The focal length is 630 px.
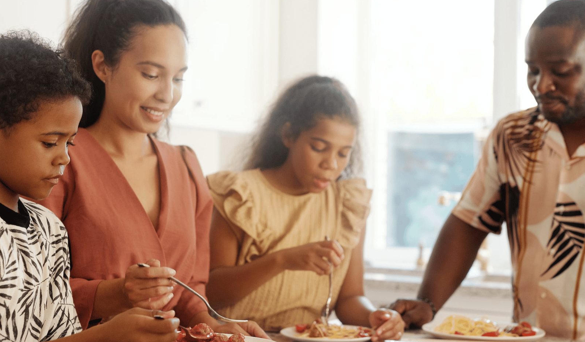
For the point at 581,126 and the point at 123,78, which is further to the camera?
the point at 581,126

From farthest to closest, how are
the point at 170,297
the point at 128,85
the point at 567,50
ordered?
the point at 567,50 → the point at 128,85 → the point at 170,297

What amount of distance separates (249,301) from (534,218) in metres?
0.81

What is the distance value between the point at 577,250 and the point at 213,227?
0.96 meters

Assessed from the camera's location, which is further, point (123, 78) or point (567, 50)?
point (567, 50)

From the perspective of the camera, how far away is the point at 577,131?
5.62 ft

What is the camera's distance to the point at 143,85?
1290 mm

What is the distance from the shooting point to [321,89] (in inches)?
72.0

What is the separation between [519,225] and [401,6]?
2.01 m

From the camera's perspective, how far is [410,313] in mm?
1620

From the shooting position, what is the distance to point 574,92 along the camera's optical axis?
1.59m

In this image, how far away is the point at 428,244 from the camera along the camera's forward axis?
133 inches

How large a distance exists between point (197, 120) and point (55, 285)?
1420 mm

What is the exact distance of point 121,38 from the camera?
1.30m

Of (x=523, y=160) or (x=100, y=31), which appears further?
(x=523, y=160)

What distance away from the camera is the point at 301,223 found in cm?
179

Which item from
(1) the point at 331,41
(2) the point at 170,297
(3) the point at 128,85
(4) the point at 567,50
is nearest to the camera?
(2) the point at 170,297

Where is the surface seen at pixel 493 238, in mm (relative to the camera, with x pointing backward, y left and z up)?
(-3148, -1006, -337)

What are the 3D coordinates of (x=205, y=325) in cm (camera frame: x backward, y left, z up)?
(-104, 14, -25)

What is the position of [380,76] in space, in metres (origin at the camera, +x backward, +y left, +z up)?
(-3.50, -0.49, 0.52)

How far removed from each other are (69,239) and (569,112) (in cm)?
125

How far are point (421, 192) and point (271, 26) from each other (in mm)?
1194

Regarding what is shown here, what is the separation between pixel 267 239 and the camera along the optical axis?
5.69 feet
